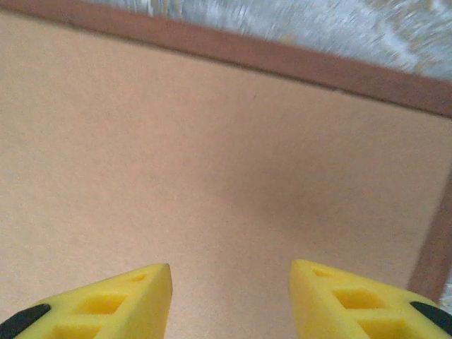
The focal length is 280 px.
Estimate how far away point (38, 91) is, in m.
0.177
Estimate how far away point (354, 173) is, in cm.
14.2
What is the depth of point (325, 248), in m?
0.145
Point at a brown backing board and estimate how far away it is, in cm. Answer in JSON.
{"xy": [358, 78], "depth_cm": 14.0}
